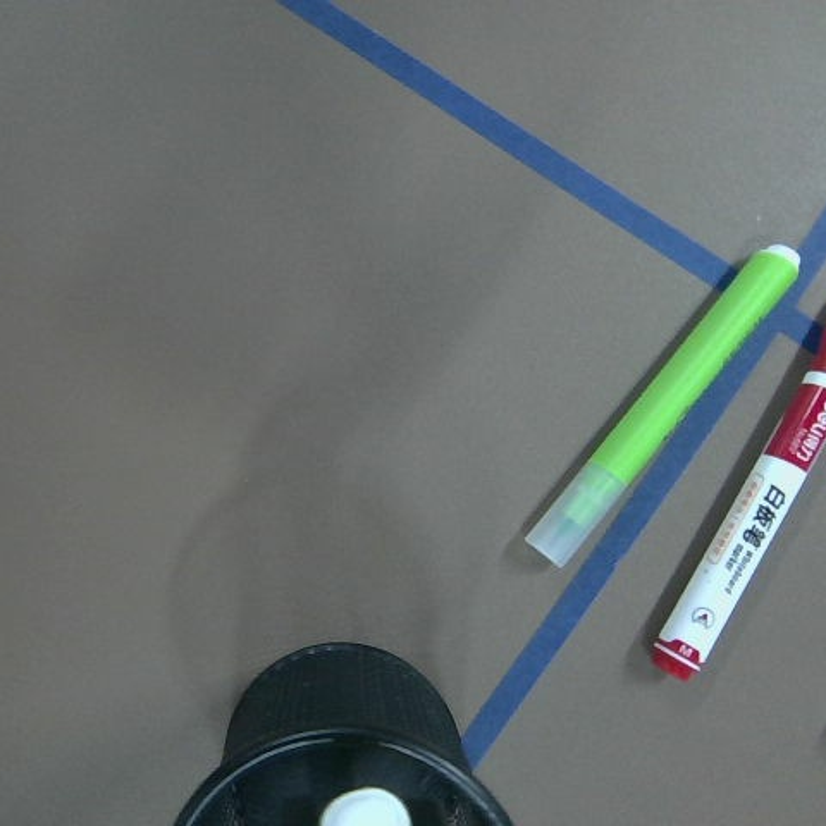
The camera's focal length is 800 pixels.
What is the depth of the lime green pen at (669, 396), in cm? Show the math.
Actual size: about 13.2 cm
Edge pixels: (544, 553), (788, 249)
Size in the image = sqrt((788 - 544)^2 + (553 - 249)^2) = 390 px
Distance = focal length * actual size / size in the image = 800 * 13.2 / 390 = 27.1 cm
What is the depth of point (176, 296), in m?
0.288
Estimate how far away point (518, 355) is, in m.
0.282
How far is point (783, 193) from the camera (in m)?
0.281
